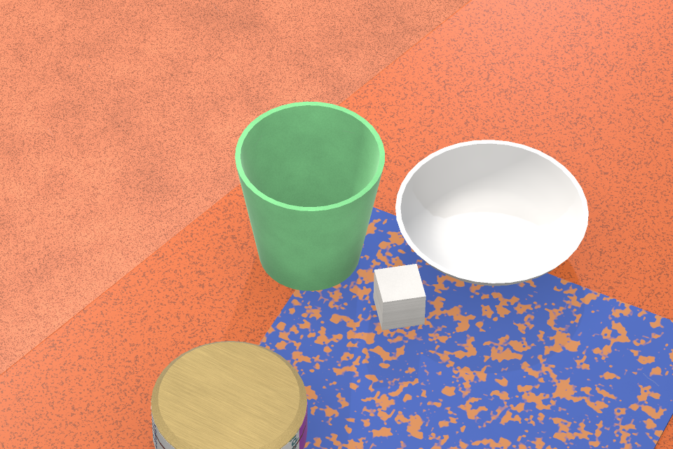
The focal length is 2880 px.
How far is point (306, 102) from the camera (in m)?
1.647
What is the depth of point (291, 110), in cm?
164.6
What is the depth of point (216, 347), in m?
1.588
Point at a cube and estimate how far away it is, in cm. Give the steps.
Position in the image: (399, 297)
Opposite edges: (395, 266), (404, 327)
Size in the image = √((404 - 395)² + (327 - 266)²) = 62 px
Actual size ≈ 3.5 cm
Depth = focal length · actual size / size in the image = 2880 · 3.5 / 62 = 162.6 cm
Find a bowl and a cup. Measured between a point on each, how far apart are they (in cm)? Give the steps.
Bowl: at (491, 212), depth ≈ 169.9 cm
Cup: at (309, 175), depth ≈ 167.8 cm
Difference across the image ≈ 10.9 cm
Depth difference = 169.9 - 167.8 = 2.1 cm
Distance = √(difference across the image² + depth difference²) = √(10.9² + 2.1²) = 11.1 cm
